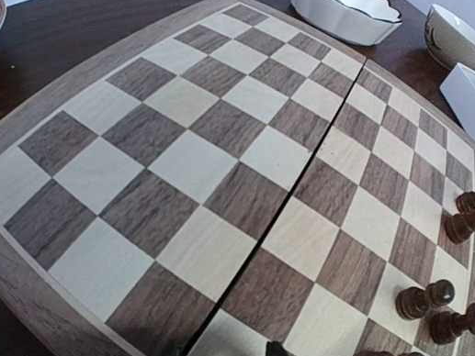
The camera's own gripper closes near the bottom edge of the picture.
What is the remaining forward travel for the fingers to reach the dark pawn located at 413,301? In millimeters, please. 21 mm in the pointing direction.
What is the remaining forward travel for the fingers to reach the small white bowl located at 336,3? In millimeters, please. 239 mm in the pointing direction.
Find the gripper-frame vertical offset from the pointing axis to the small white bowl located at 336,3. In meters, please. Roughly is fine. Move 0.15 m up.
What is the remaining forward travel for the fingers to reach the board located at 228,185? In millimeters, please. 63 mm in the pointing direction.
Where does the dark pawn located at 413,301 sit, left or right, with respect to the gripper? Right, no doubt.
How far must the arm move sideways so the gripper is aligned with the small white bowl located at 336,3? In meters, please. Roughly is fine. Looks like 0.11 m right.
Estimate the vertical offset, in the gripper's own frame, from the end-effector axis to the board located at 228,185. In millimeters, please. You'd move 34 mm up.
